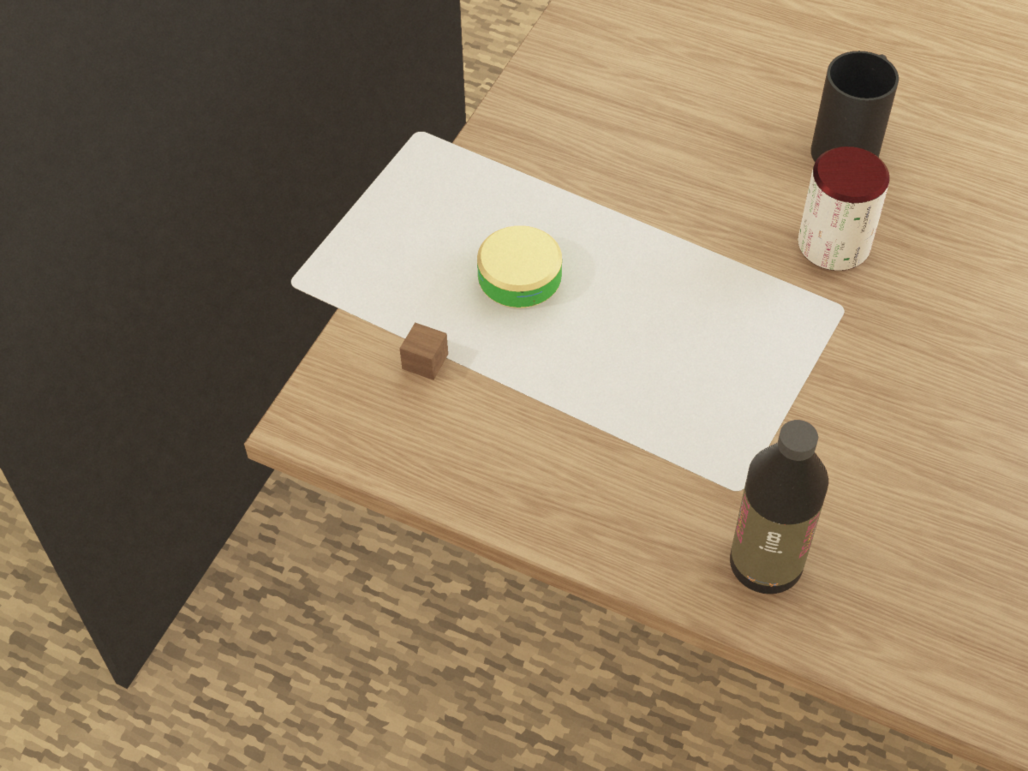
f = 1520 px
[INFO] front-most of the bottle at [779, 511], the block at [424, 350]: bottle
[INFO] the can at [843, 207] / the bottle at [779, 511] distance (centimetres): 38
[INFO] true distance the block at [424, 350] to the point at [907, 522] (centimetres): 47
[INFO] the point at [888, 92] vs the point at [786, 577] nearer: point at [786, 577]
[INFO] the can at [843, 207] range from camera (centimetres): 147
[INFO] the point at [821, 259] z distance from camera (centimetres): 154
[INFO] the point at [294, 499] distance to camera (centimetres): 242
